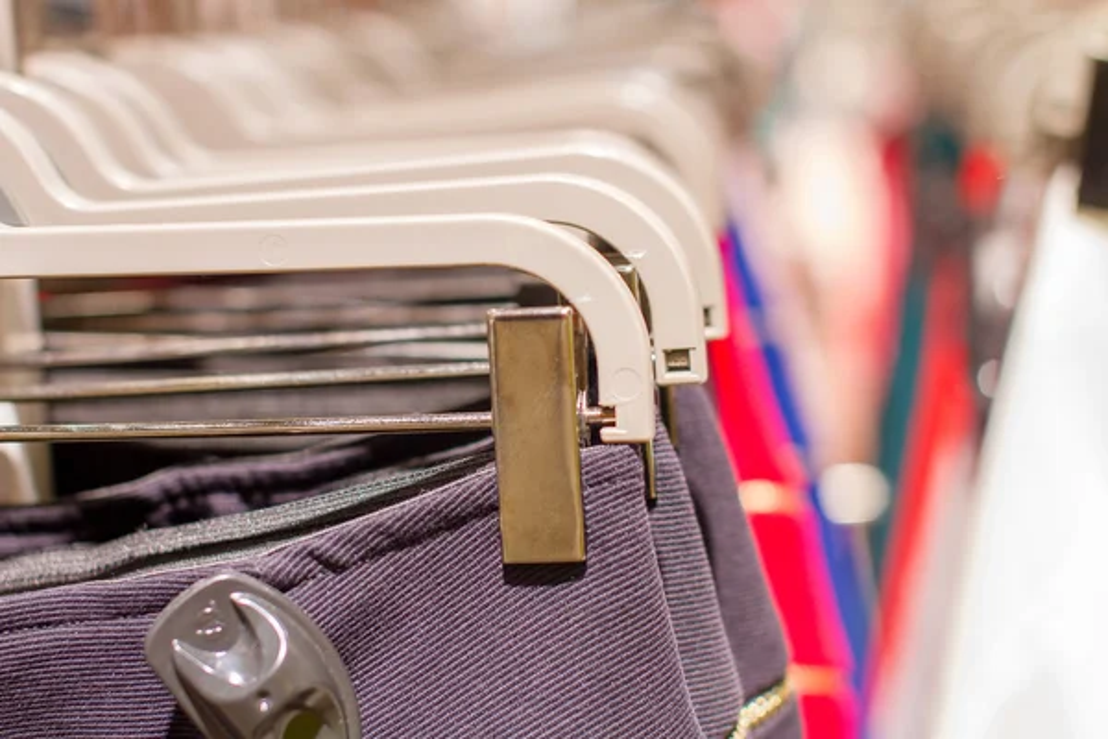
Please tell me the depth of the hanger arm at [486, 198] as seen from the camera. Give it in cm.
34.3 centimetres.
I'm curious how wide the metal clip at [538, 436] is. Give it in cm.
1.6 centimetres.
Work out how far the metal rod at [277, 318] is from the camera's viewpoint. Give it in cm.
48.3 centimetres.
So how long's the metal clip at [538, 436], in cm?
4.7 centimetres.
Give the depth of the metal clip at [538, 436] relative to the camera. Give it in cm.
31.9 centimetres.
